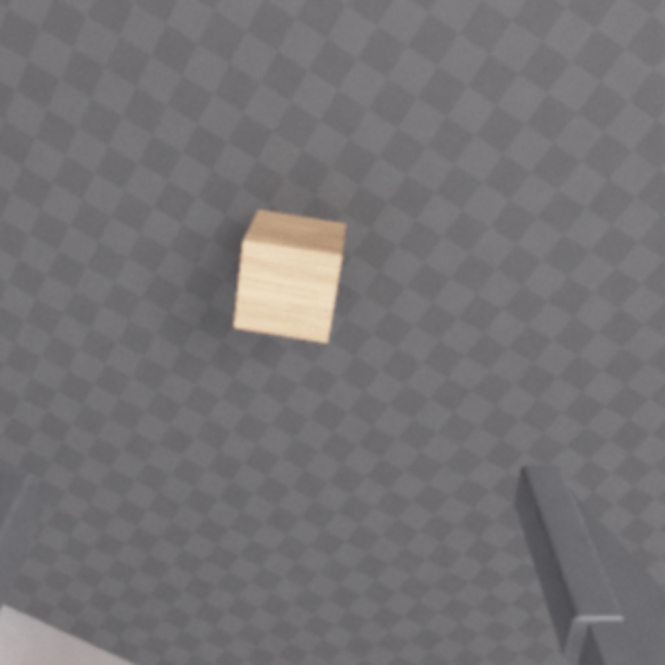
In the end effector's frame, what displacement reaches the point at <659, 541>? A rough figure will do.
right 16 cm; down 15 cm; forward 12 cm
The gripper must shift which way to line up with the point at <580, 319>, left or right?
right
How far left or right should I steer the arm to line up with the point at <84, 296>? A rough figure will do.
left 9 cm
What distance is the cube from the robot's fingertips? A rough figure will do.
11 cm
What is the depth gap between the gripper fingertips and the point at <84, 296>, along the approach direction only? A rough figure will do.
14 cm
